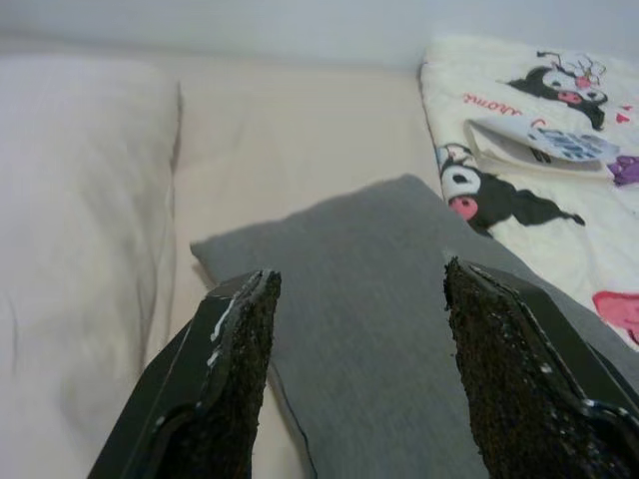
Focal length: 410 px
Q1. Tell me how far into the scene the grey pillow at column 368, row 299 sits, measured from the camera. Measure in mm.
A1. About 339 millimeters

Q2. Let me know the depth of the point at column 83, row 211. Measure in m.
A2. About 0.362 meters

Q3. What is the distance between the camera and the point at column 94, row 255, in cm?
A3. About 34.6 centimeters

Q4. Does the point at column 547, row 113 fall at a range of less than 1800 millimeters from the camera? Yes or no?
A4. Yes

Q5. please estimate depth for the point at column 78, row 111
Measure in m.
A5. About 0.446 meters

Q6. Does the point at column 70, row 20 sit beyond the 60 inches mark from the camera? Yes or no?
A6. No

